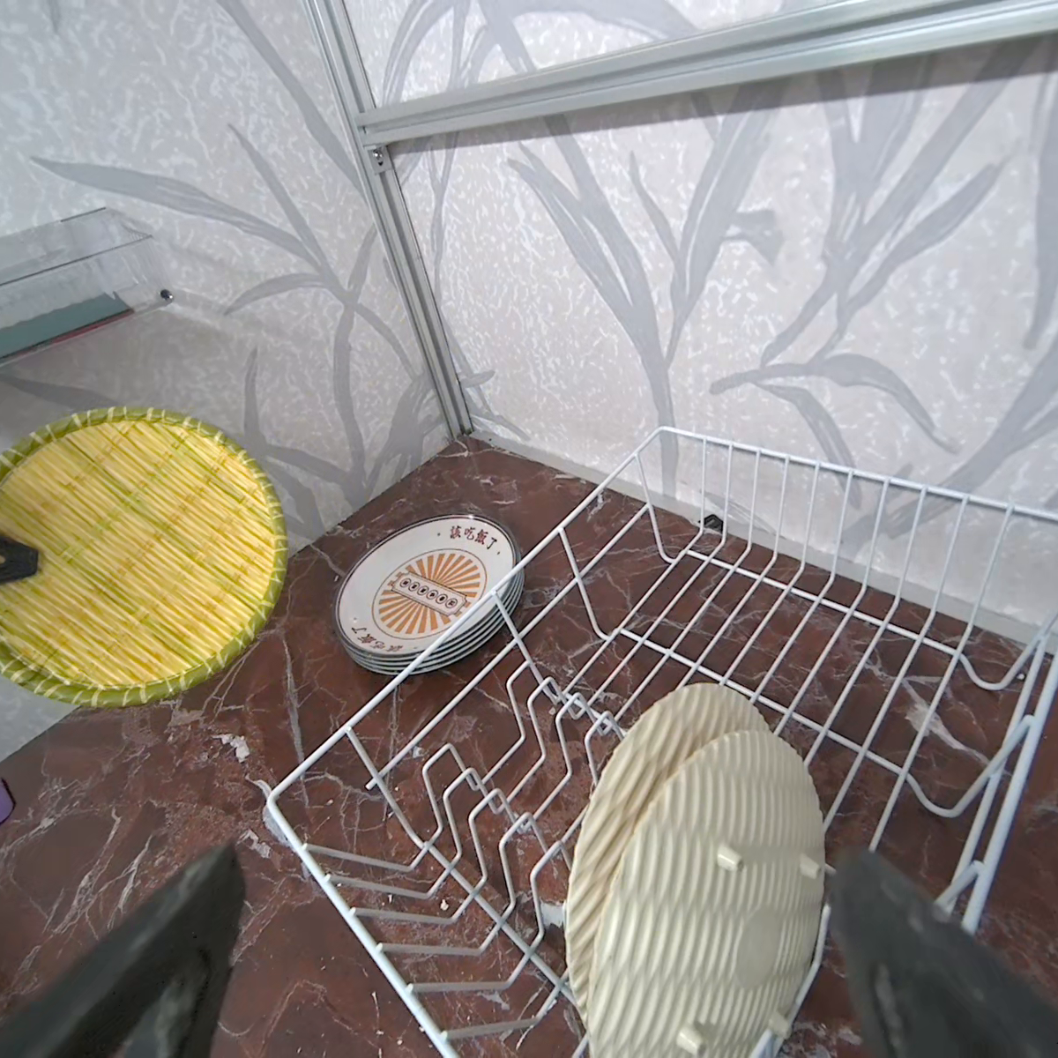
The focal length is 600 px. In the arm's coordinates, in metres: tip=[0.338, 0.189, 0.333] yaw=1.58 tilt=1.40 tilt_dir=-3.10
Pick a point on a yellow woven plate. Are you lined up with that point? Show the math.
Yellow woven plate: at (146, 512)
Where the gripper would land if lowered straight down: below the image
Gap right in the image ≈ -0.271 m
Gap up in the image ≈ 0.270 m
Image right, in the arm's axes = (cos(yaw), sin(yaw)) = (cos(1.58), sin(1.58)) = (-0.009, 1.000)
Image up, in the arm's axes = (-sin(yaw), cos(yaw)) = (-1.000, -0.009)
Move = gap right × image right + gap up × image up = -0.271 × (-0.009, 1.000) + 0.270 × (-1.000, -0.009) = (-0.268, -0.273) m
Goal = tip + move = (0.338, 0.189) + (-0.268, -0.273) = (0.070, -0.084) m
Length of the move = √((-0.268)² + (-0.273)²) = 0.383 m
Lined up (within 0.02 m)? 0.383 ≥ 0.02, so no
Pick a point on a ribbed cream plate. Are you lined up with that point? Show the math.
Ribbed cream plate: at (704, 711)
Where the gripper would land if lowered straight down: below the image
Gap right in the image ≈ 0.052 m
Gap up in the image ≈ 0.149 m
Image right, in the arm's axes = (cos(yaw), sin(yaw)) = (cos(1.58), sin(1.58)) = (-0.009, 1.000)
Image up, in the arm's axes = (-sin(yaw), cos(yaw)) = (-1.000, -0.009)
Move = gap right × image right + gap up × image up = 0.052 × (-0.009, 1.000) + 0.149 × (-1.000, -0.009) = (-0.149, 0.051) m
Goal = tip + move = (0.338, 0.189) + (-0.149, 0.051) = (0.189, 0.240) m
Length of the move = √((-0.149)² + 0.051²) = 0.157 m
Lined up (within 0.02 m)? 0.157 ≥ 0.02, so no
